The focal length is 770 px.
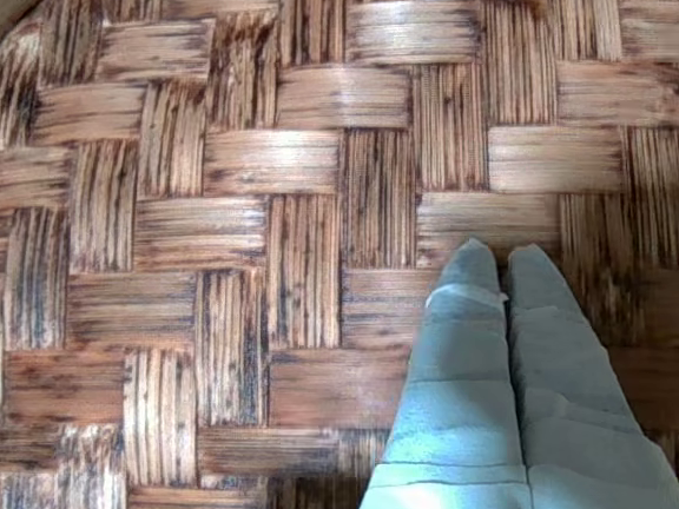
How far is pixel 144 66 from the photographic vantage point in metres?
0.155

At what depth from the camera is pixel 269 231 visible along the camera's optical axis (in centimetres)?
14.0

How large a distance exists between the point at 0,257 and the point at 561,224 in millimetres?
104

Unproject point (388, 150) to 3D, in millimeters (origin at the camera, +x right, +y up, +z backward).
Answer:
(9, 19, -139)

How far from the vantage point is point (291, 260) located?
137 mm

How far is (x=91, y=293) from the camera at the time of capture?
14.5 cm

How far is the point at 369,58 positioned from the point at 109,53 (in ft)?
0.169

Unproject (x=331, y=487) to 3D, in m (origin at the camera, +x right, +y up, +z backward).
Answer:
(-0.001, -0.039, -0.128)

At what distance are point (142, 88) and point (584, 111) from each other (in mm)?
83

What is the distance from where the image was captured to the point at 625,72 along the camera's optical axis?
0.447ft

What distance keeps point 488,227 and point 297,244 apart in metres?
0.034

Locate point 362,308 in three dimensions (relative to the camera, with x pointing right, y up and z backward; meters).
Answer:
(0.004, -0.009, -0.133)

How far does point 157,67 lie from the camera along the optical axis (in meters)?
0.154

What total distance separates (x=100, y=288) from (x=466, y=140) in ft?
0.233

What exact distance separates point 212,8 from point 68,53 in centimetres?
3.0

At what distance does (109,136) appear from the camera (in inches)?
5.97

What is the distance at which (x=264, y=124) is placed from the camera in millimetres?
145

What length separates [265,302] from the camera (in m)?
0.137
